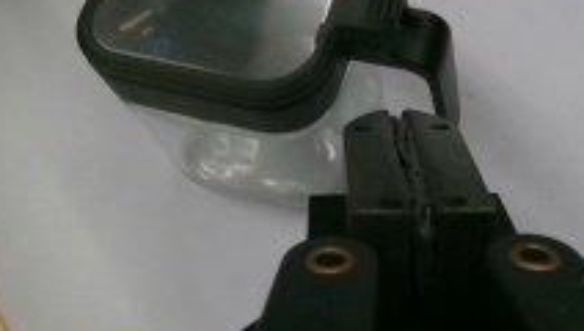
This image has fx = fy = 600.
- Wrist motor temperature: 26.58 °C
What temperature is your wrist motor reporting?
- 26.58 °C
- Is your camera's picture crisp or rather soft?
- Rather soft and grainy
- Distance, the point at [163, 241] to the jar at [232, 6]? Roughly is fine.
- The 3D distance between the point at [163, 241] and the jar at [232, 6] comes to 107 mm.
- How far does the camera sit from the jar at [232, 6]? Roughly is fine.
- From the viewpoint of this photo, the jar at [232, 6] is 161 mm away.
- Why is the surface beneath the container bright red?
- It isn't red; the surface is a pale greyish white.
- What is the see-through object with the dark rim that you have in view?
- It is a clear container with a dark rim and a dark handle.
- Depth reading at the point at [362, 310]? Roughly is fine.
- The range from the camera to the point at [362, 310] is 64 mm.
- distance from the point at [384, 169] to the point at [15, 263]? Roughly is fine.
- The point at [384, 169] and the point at [15, 263] are 196 mm apart.
